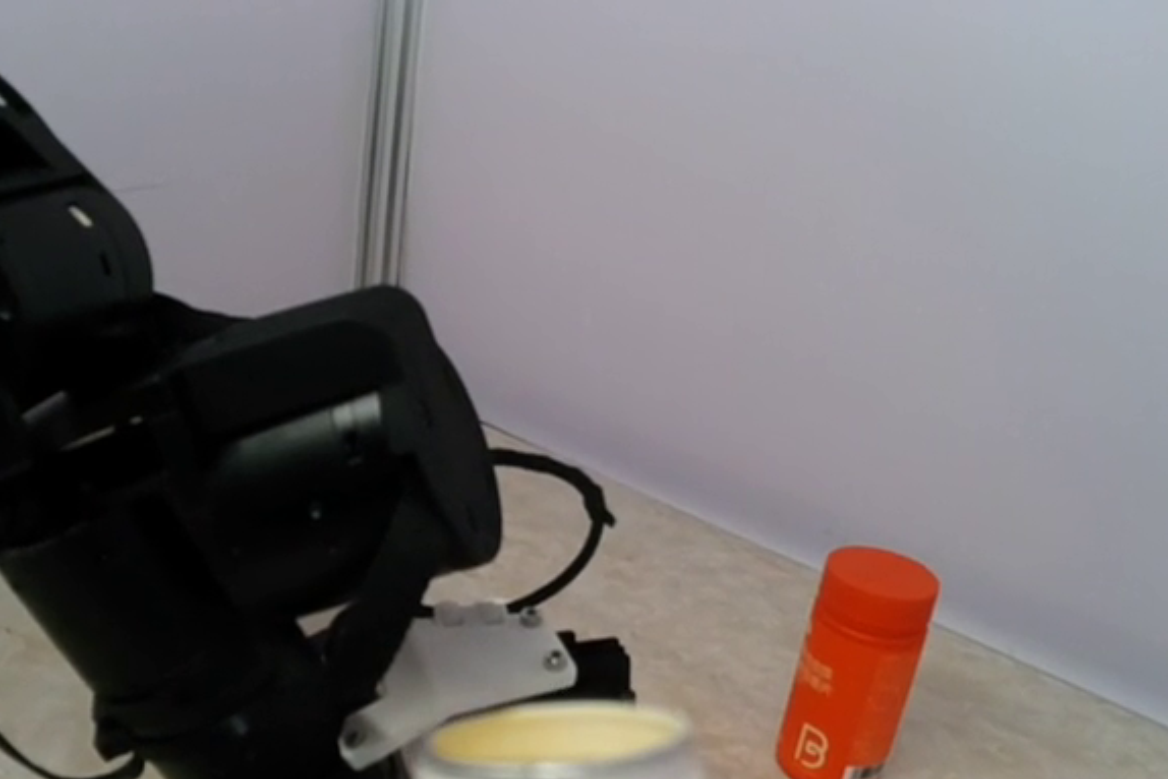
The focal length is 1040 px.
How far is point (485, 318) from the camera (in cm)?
91.5
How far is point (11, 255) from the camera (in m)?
0.200
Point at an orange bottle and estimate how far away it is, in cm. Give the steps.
Position in the image: (878, 594)
Endpoints: (800, 657), (910, 687)
Apparent span = √((910 - 800)² + (687 - 657)²) = 114 px
Real span ≈ 5.1 cm
Distance from the camera = focal length × real span / apparent span = 1040 × 5.1 / 114 = 46.5 cm
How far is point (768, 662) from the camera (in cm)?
57.1
